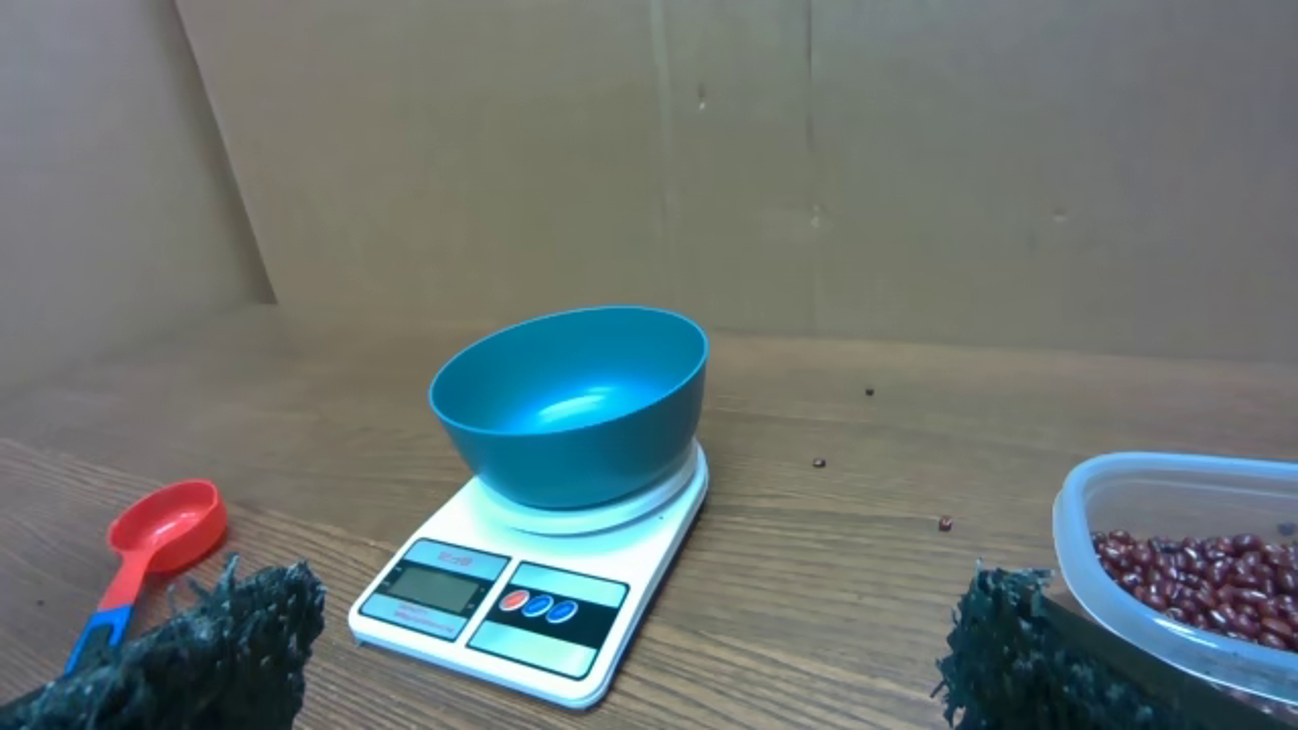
Operator: Direction in the image for moving the display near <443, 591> to the blue bowl near <564, 398>? Answer up or down.
Robot: Up
Operator: Would the blue bowl near <564, 398> turn out too wide for fingers spreading to 80 mm?
Robot: Yes
Operator: Should the display be moved right or left so that it lands in the horizontal middle of the photo?
Robot: Right
